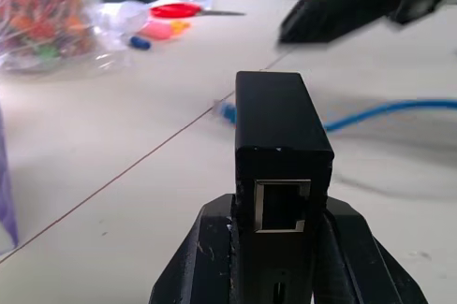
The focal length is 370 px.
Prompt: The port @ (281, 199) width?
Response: About 1.1 cm.

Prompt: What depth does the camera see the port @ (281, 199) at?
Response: About 7.9 cm.

